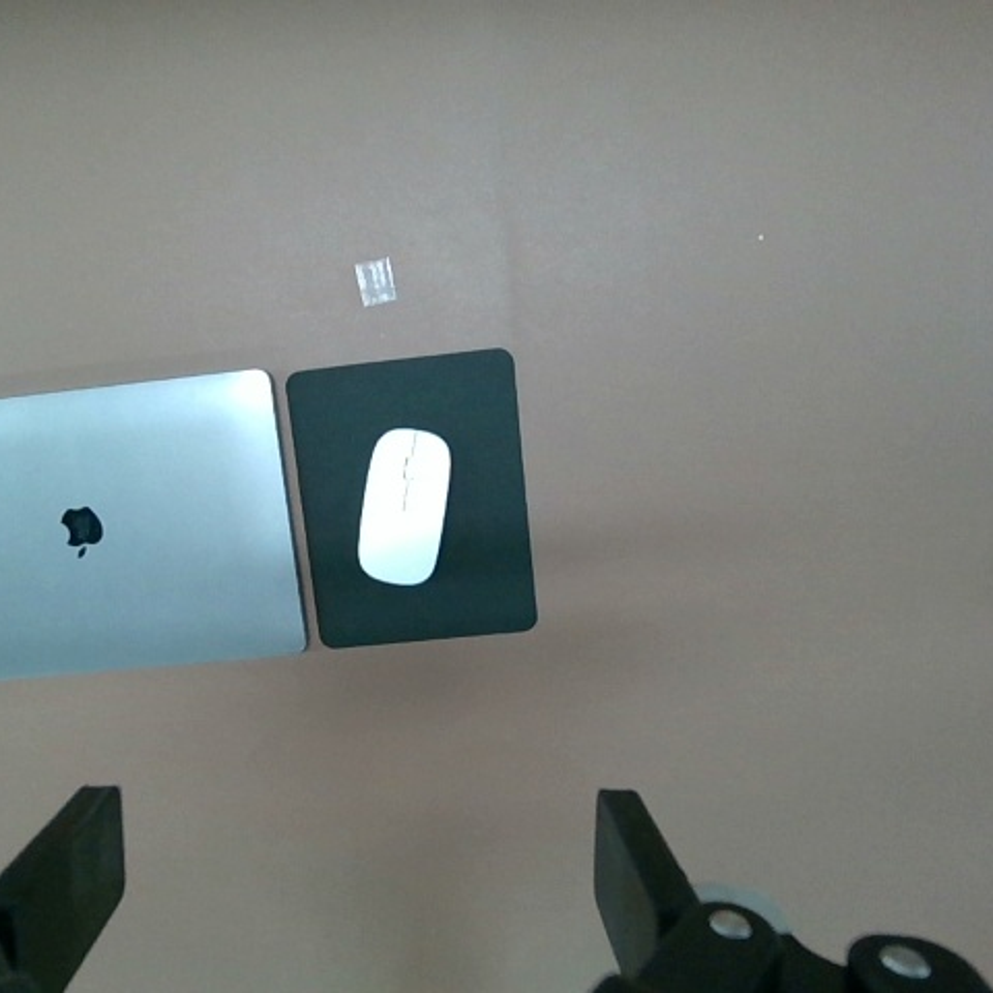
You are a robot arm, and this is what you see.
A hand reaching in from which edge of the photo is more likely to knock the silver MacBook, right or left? Left
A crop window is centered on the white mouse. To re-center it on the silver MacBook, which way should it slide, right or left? Left
